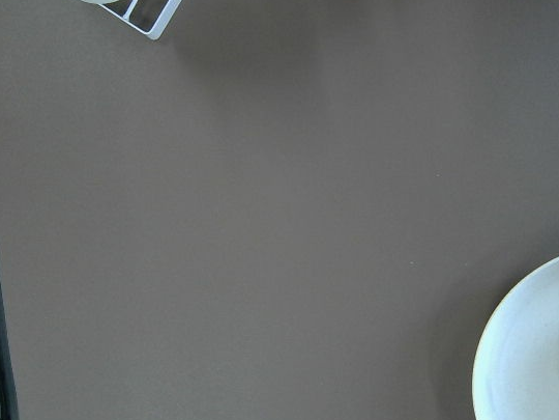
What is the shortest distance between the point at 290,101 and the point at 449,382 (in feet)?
0.784

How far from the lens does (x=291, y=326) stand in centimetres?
36.8

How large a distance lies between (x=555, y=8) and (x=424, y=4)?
0.090 meters

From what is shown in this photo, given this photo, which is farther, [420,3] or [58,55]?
[58,55]

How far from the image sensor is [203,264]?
0.378m

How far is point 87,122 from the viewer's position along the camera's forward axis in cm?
39.1

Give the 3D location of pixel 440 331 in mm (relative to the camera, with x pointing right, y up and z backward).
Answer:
(118, -89, -350)

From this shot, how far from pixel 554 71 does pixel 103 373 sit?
41.2 centimetres

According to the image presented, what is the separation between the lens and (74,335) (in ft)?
1.303

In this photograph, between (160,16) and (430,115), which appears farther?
(160,16)

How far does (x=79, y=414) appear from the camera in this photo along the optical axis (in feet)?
1.306

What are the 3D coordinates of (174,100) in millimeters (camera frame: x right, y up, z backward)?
(-82, 86, -379)

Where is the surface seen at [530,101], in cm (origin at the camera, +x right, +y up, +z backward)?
(17.8, 7.7, -33.6)

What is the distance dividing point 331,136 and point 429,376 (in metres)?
0.191

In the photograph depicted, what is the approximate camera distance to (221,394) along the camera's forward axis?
37.8 cm

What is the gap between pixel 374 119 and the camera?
35.5cm

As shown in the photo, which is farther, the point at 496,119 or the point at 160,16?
the point at 160,16

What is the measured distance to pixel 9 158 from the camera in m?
0.403

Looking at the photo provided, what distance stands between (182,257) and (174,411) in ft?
0.399

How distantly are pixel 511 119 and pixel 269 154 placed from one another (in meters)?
0.177

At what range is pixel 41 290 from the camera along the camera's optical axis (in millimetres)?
401
